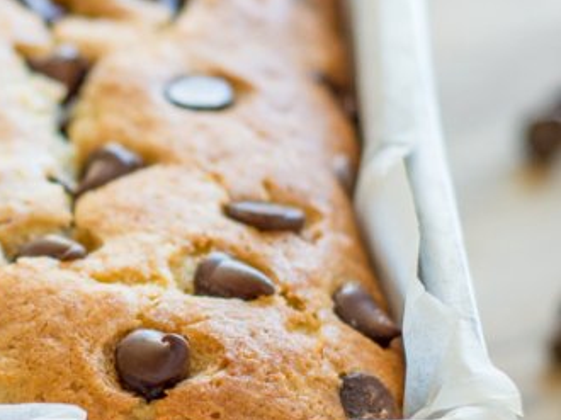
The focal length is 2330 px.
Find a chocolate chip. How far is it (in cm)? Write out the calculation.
Pixel: (266, 215)
Edge pixels: (223, 208), (303, 221)
Size in the image = √((303 − 223)² + (221 − 208)²) = 81 px
Physical size ≈ 1.4 cm
Depth = focal length × physical size ÷ size in the image = 2330 × 1.4 ÷ 81 = 40.3 cm
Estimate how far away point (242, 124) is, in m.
0.412
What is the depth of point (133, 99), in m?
0.416
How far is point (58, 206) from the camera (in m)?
0.396
